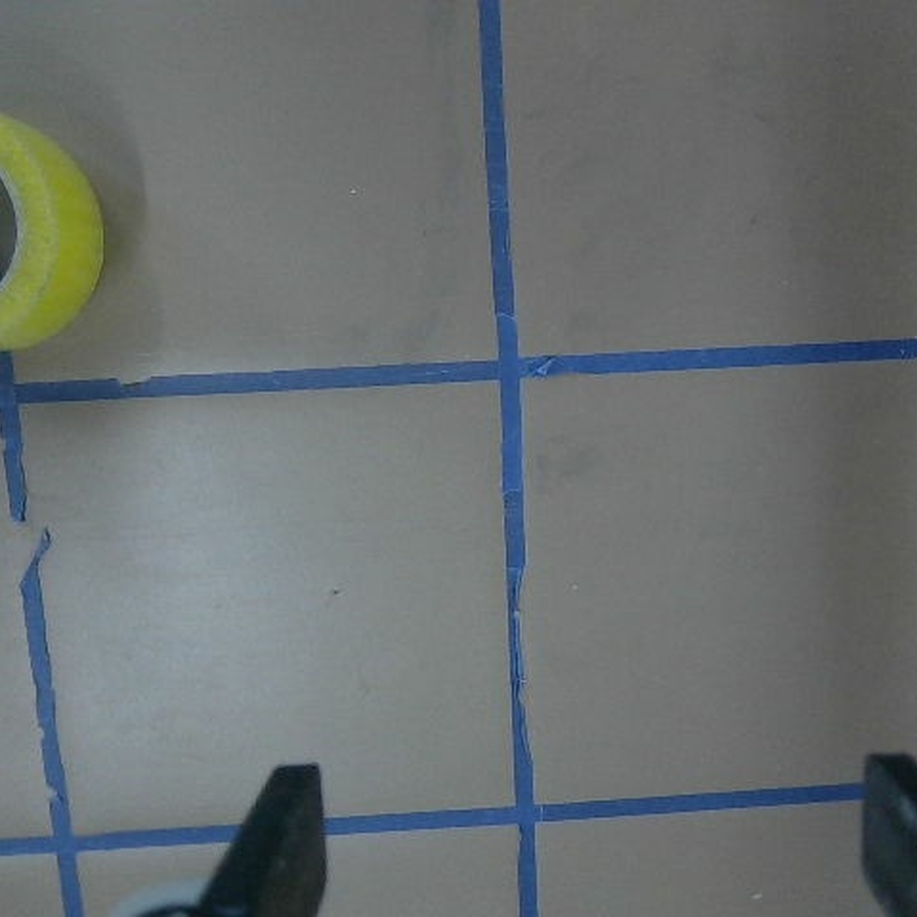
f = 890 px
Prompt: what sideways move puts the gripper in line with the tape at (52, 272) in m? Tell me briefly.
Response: 0.212 meters to the left.

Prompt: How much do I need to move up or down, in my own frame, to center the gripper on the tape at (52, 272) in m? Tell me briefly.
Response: Jog 0.112 meters up.

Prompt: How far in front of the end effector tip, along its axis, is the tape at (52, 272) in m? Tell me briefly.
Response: Estimated 0.230 meters.

